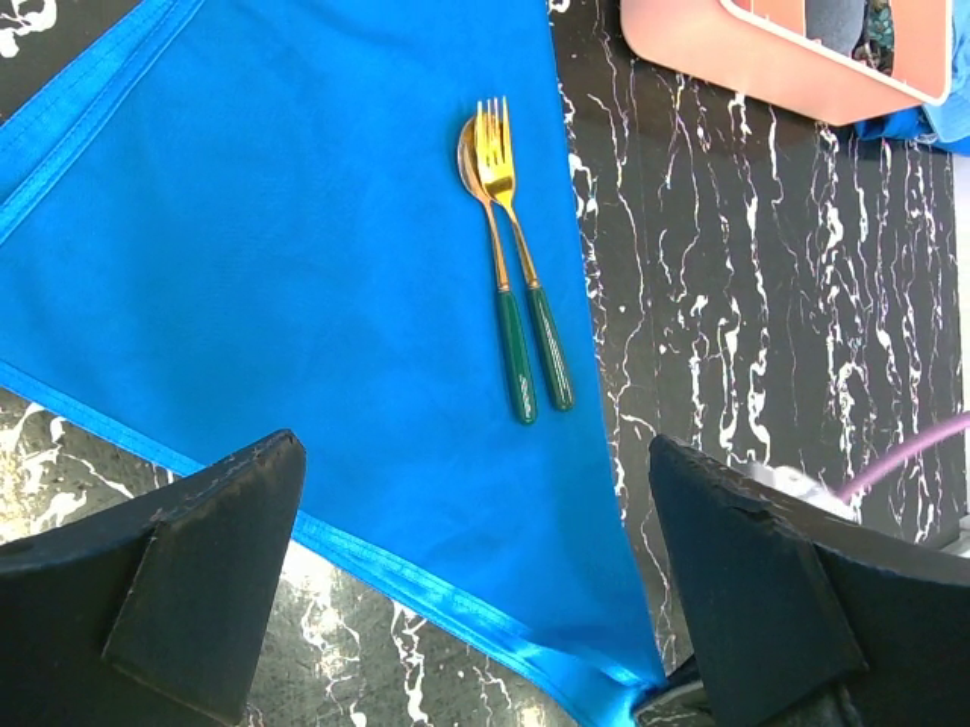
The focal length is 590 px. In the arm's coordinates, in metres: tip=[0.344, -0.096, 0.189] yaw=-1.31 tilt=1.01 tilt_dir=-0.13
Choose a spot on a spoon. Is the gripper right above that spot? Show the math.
Spoon: at (510, 324)
Going straight down, the gripper lands at: (302, 413)
Offset right in the picture ~ 0.120 m
Offset up in the picture ~ 0.053 m
Picture right, in the arm's axes = (cos(yaw), sin(yaw)) = (cos(-1.31), sin(-1.31)) = (0.258, -0.966)
Picture up, in the arm's axes = (-sin(yaw), cos(yaw)) = (0.966, 0.258)
Move = offset right * picture right + offset up * picture up = 0.120 * (0.258, -0.966) + 0.053 * (0.966, 0.258) = (0.082, -0.102) m
Target = tip + move = (0.344, -0.096) + (0.082, -0.102) = (0.426, -0.198) m
Distance to move = sqrt(0.082**2 + (-0.102)**2) = 0.131 m
Lined up (within 0.02 m)? 0.131 >= 0.02, so no
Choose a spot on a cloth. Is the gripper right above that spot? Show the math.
Cloth: at (244, 238)
Going straight down, the gripper lands at: (302, 413)
Offset right in the picture ~ -0.030 m
Offset up in the picture ~ 0.086 m
Picture right, in the arm's axes = (cos(yaw), sin(yaw)) = (cos(-1.31), sin(-1.31)) = (0.258, -0.966)
Picture up, in the arm's axes = (-sin(yaw), cos(yaw)) = (0.966, 0.258)
Move = offset right * picture right + offset up * picture up = -0.030 * (0.258, -0.966) + 0.086 * (0.966, 0.258) = (0.075, 0.051) m
Target = tip + move = (0.344, -0.096) + (0.075, 0.051) = (0.419, -0.045) m
Distance to move = sqrt(0.075**2 + 0.051**2) = 0.091 m
Lined up (within 0.02 m)? 0.091 >= 0.02, so no
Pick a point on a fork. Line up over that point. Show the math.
Fork: at (493, 135)
Going straight down, the gripper lands at: (302, 413)
Offset right in the picture ~ 0.103 m
Offset up in the picture ~ 0.163 m
Picture right, in the arm's axes = (cos(yaw), sin(yaw)) = (cos(-1.31), sin(-1.31)) = (0.258, -0.966)
Picture up, in the arm's axes = (-sin(yaw), cos(yaw)) = (0.966, 0.258)
Move = offset right * picture right + offset up * picture up = 0.103 * (0.258, -0.966) + 0.163 * (0.966, 0.258) = (0.184, -0.057) m
Target = tip + move = (0.344, -0.096) + (0.184, -0.057) = (0.528, -0.153) m
Distance to move = sqrt(0.184**2 + (-0.057)**2) = 0.193 m
Already lined up (within 0.02 m)? 0.193 >= 0.02, so no
